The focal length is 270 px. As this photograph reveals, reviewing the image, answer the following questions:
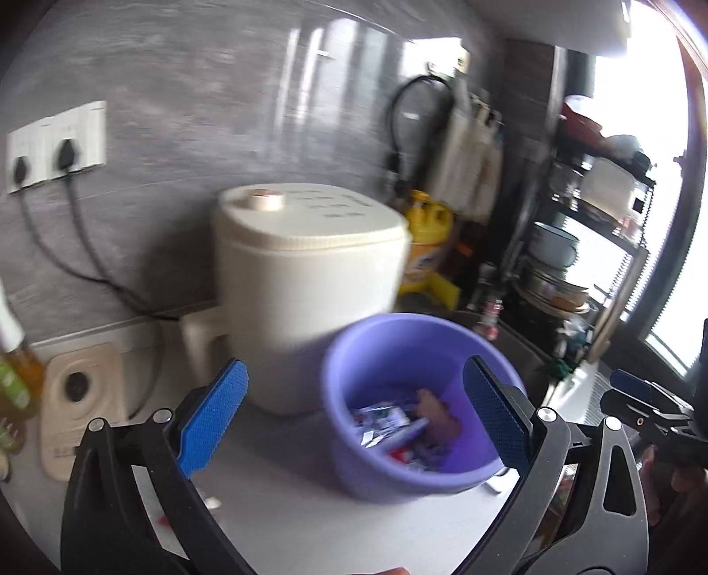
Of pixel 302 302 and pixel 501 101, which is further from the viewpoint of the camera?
pixel 501 101

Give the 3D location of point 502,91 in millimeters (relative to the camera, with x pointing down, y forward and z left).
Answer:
(-540, 535, -421)

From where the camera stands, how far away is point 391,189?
1.740 ft

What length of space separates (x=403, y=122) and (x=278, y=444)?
575 mm

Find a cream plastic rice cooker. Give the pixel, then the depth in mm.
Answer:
(305, 283), 222 mm

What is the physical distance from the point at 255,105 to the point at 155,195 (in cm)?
18.6

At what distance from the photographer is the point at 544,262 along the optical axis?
562 millimetres

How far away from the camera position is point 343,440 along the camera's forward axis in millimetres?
165

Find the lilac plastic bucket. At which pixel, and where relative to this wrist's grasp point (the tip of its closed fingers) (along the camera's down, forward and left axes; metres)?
[398, 354], offset (0.048, 0.179, -0.054)

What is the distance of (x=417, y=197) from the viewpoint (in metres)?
0.513

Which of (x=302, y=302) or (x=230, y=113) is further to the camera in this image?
(x=230, y=113)

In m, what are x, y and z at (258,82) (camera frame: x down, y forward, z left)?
(-0.277, 0.283, 0.130)

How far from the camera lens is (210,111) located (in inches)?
10.63

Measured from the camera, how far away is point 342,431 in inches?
6.59

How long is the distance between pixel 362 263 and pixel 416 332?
112 mm

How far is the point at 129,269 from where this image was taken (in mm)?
302

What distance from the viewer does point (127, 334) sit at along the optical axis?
32.8cm

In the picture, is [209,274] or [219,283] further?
[209,274]

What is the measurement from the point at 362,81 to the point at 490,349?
0.446 meters
